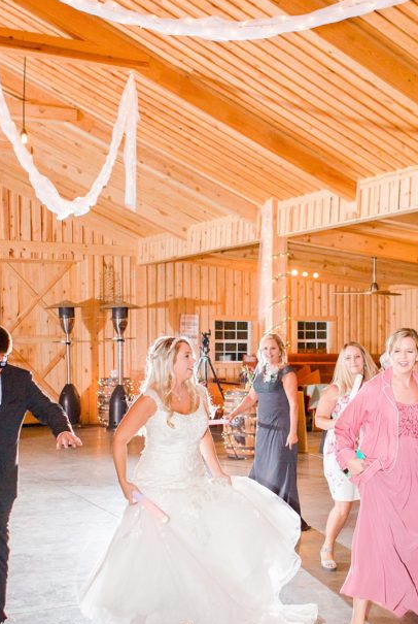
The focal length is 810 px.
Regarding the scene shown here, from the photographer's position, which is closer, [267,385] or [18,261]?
[267,385]

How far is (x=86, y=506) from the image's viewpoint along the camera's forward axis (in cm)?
773

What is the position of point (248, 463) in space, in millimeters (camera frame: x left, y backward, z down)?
(-493, -10247, 1880)

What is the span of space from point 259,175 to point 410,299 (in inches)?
339

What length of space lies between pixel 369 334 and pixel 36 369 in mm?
7274

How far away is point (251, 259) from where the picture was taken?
15490mm

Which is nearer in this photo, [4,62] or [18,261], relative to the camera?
[4,62]

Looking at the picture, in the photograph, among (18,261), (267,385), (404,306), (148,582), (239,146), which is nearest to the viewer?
(148,582)

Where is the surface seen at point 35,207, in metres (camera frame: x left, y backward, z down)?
(3.07, -14.22, -1.84)

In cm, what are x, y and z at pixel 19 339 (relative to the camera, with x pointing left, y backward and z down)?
(330, -1408, 48)

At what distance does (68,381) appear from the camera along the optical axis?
1422cm

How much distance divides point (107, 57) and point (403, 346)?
14.9 ft

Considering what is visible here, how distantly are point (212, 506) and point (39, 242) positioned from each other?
10.6 m

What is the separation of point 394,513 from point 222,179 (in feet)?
22.3

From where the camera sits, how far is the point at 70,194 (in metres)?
14.1

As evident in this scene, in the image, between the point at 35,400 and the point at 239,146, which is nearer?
the point at 35,400

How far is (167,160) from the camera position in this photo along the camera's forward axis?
10922mm

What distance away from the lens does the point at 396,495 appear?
4121 mm

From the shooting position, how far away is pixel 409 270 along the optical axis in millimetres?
15893

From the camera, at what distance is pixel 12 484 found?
4253 mm

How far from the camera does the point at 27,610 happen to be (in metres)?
4.85

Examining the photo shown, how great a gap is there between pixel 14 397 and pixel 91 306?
10367 mm

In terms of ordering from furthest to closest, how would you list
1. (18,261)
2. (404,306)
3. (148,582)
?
(404,306) > (18,261) > (148,582)
